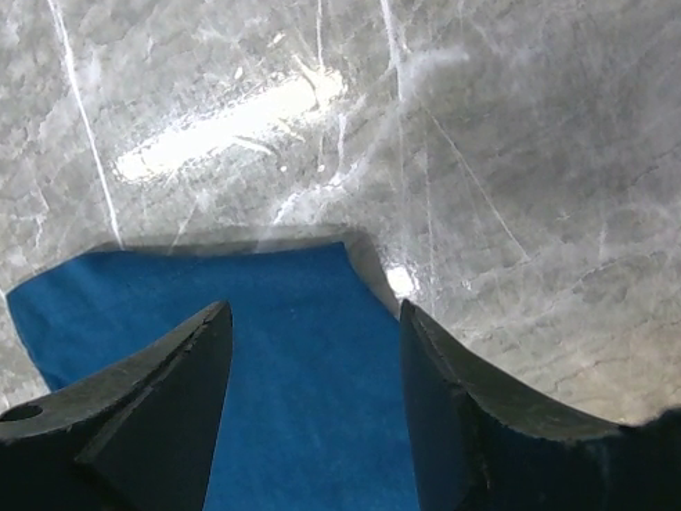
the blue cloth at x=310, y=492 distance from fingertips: 0.127 meters
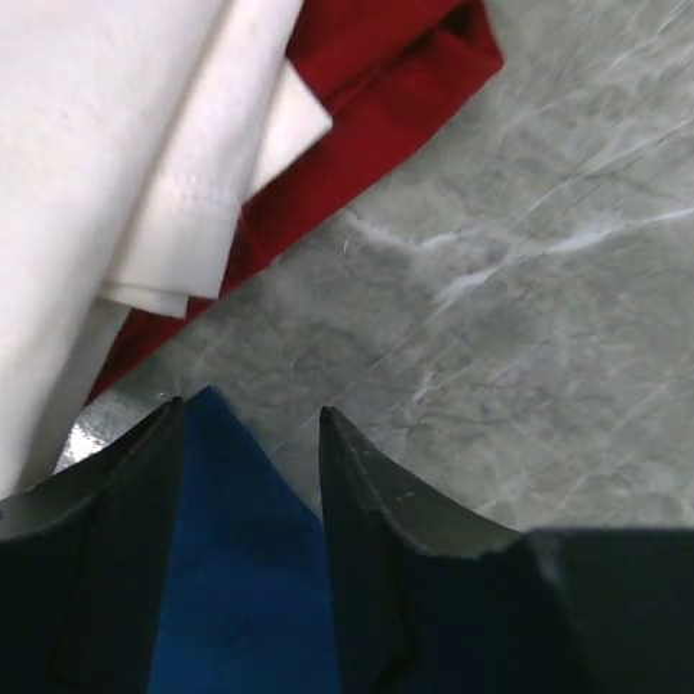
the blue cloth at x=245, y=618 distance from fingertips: 0.073 meters
